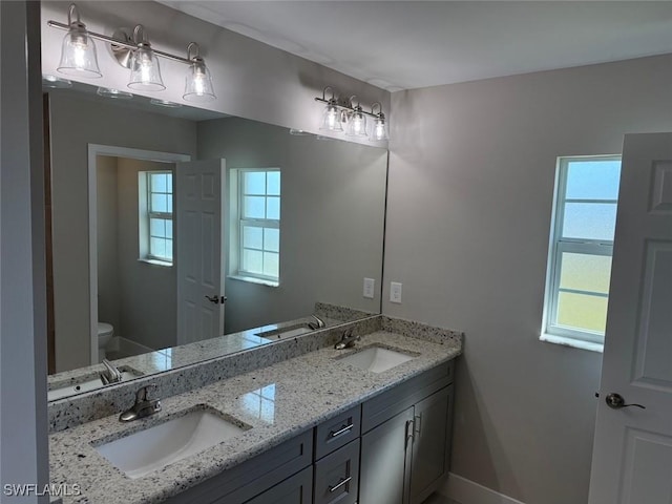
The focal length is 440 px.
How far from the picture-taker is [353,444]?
1.90m

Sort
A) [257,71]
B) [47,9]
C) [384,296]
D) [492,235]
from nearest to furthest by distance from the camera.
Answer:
[47,9], [257,71], [492,235], [384,296]

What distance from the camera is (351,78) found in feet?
8.34

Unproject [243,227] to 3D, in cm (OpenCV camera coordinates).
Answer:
(-46, -12, 219)

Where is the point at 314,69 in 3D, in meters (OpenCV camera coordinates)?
(-0.11, -0.96, 2.34)

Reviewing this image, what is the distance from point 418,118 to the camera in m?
2.73

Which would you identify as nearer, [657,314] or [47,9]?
[47,9]

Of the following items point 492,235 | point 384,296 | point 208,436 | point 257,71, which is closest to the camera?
point 208,436

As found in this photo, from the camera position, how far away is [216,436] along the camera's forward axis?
162 centimetres

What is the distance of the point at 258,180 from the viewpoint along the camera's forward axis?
2223mm

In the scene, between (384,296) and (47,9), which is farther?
(384,296)

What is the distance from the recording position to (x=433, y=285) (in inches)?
107

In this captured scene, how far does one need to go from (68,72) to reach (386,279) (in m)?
2.07

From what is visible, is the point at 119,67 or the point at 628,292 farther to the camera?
the point at 628,292

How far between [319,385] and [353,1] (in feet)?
5.08

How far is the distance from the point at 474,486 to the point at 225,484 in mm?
1838

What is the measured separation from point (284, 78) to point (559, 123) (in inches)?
55.8

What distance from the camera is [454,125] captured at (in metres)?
2.59

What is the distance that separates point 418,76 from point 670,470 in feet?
7.23

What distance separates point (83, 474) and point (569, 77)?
2.60 meters

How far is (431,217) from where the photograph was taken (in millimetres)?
2711

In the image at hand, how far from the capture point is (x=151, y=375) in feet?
5.66

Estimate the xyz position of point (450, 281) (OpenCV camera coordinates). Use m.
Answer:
(0.69, 0.18, 2.65)
